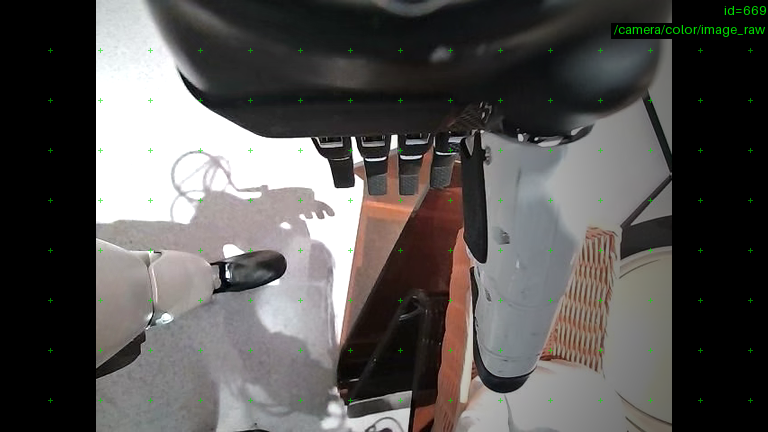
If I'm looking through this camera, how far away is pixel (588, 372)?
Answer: Approximately 13.2in
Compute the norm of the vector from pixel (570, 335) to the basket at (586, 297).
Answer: Approximately 2.2in
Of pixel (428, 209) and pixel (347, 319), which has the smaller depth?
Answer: Pixel (428, 209)
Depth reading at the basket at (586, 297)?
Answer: Approximately 14.7in
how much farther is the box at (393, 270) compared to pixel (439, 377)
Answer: Approximately 4.4in
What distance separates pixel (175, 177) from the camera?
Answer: Approximately 20.1in
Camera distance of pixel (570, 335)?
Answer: Approximately 15.0in
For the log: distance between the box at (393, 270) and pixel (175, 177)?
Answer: Approximately 16.3in
